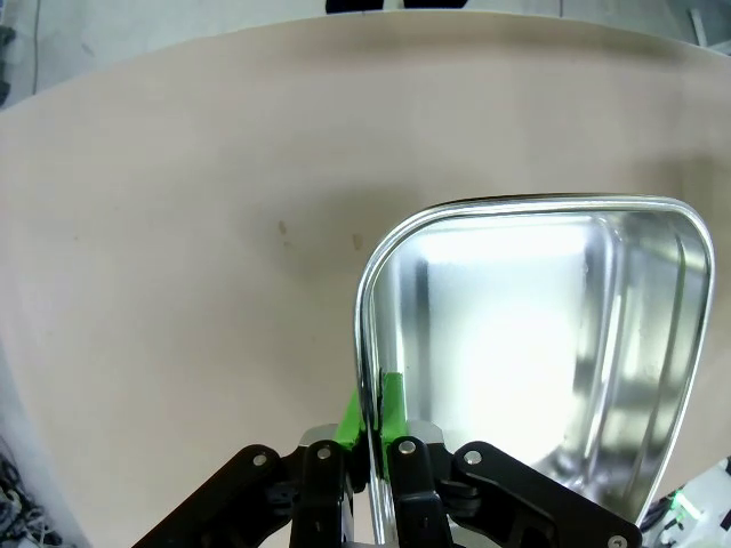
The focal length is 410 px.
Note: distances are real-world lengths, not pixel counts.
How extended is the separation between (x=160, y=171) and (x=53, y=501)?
174.5 centimetres

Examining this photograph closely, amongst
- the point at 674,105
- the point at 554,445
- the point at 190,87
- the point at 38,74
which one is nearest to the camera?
the point at 554,445

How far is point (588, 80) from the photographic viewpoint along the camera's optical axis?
0.32 metres

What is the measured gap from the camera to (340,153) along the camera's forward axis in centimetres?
31.3

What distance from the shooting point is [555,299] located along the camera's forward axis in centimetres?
18.9

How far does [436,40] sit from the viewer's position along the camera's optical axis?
0.31m

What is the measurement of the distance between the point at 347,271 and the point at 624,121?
30.9 centimetres

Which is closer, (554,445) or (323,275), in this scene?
(554,445)

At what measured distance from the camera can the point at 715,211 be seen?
1.182 feet

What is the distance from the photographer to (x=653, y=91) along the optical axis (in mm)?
332

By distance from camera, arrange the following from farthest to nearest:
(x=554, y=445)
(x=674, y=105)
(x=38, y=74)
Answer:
(x=38, y=74) > (x=674, y=105) > (x=554, y=445)

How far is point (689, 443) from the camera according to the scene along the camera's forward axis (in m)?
0.41

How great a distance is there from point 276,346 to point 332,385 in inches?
2.26

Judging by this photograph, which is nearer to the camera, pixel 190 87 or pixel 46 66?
pixel 190 87

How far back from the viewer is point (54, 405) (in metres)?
0.32

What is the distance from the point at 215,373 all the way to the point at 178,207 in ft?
0.46

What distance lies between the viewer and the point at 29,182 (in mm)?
283

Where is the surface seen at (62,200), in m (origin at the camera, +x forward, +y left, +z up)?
(0.290, 0.266, 0.070)

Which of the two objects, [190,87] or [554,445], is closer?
[554,445]

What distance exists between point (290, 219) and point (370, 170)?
7.3cm

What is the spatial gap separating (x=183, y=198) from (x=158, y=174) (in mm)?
31

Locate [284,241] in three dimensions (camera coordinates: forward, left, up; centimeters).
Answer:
(31.8, 6.3, 3.0)

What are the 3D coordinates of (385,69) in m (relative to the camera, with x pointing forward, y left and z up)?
(0.306, -0.016, 0.171)
